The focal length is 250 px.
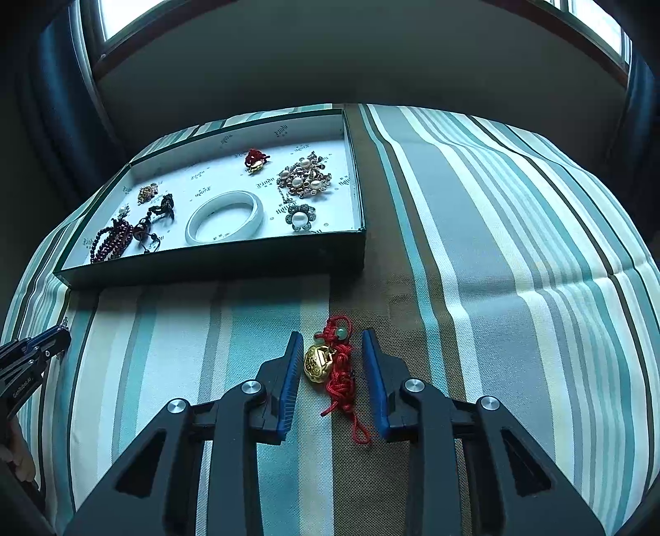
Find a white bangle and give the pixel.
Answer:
[225,219]

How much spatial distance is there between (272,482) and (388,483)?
0.055m

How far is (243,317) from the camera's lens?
145 mm

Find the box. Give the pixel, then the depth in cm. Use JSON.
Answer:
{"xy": [215, 264], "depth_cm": 14.6}

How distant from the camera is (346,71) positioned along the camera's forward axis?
0.456 meters

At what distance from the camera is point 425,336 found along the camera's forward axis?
0.127 meters

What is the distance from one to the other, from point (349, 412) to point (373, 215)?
13.7 centimetres

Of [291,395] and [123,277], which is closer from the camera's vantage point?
[291,395]

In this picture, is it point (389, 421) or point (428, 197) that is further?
point (428, 197)

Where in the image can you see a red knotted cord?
[340,378]

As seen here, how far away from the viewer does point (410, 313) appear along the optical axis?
0.136 m

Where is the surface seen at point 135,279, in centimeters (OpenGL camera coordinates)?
(-15.8, -0.2, -15.8)

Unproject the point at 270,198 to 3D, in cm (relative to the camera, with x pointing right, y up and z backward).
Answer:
(-5.4, 6.8, -20.8)

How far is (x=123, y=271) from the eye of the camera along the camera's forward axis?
14.7 centimetres

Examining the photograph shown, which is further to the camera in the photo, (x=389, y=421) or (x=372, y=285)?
(x=372, y=285)

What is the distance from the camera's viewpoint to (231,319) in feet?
0.475

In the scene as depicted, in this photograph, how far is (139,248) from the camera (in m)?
0.193

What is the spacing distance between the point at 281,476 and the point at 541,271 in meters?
0.213

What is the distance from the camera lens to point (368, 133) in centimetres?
30.4

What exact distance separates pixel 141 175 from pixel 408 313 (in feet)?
1.333
